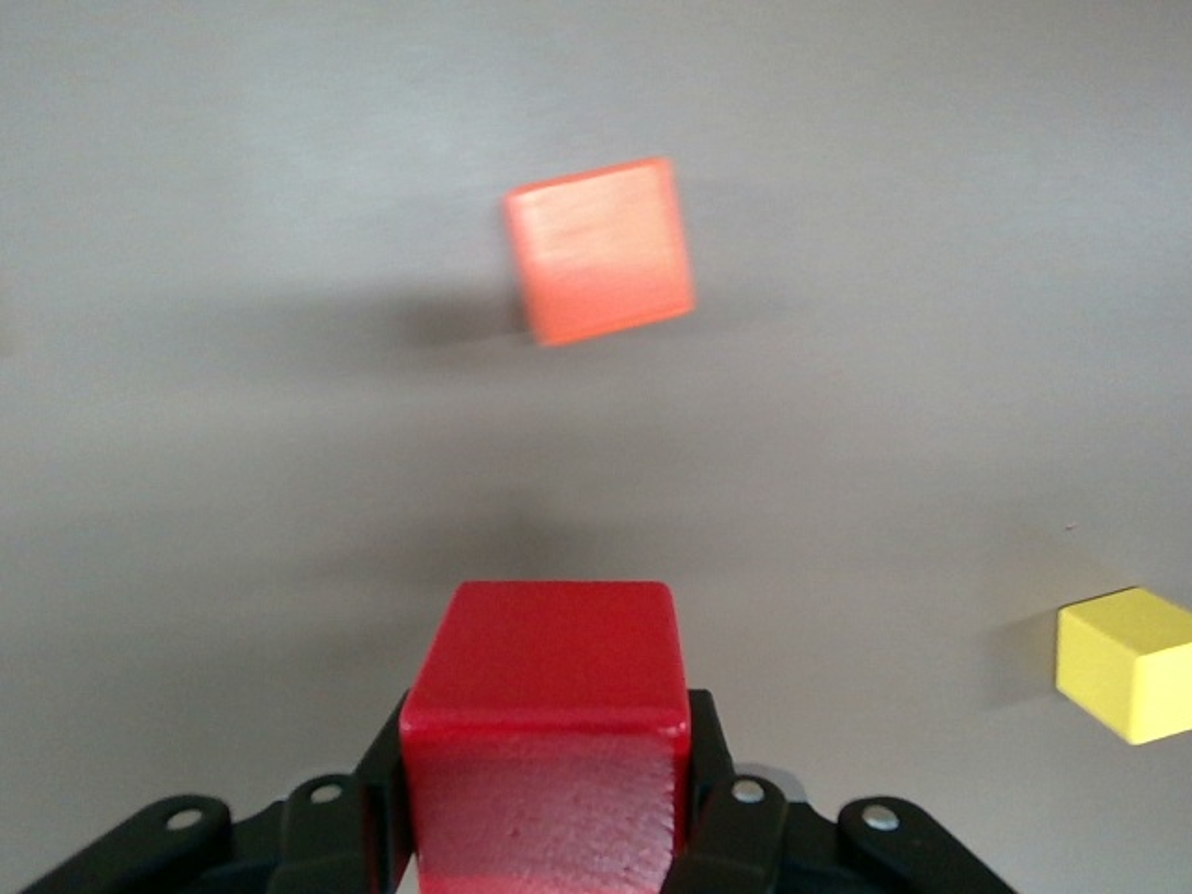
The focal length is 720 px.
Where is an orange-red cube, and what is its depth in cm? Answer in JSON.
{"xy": [600, 248], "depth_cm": 23.1}
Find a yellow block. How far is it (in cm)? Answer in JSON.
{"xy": [1129, 663], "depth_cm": 32.8}
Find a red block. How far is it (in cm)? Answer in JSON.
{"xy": [546, 717], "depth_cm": 12.3}
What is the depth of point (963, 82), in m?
0.282
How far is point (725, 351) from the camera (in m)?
0.296
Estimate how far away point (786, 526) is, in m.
0.324
